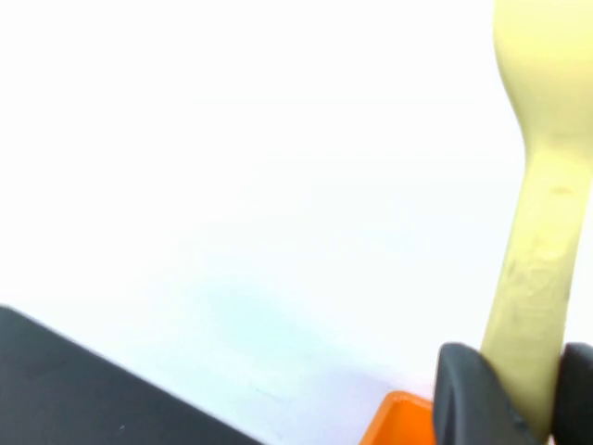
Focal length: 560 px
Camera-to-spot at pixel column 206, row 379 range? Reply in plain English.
47.1 cm, roughly.
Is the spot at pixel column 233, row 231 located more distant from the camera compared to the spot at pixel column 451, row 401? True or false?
True.
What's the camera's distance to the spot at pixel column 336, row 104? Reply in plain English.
That's 30.4 cm.
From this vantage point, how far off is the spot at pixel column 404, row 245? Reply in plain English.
Estimated at 32.4 cm.
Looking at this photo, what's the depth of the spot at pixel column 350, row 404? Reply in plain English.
Roughly 40.7 cm.
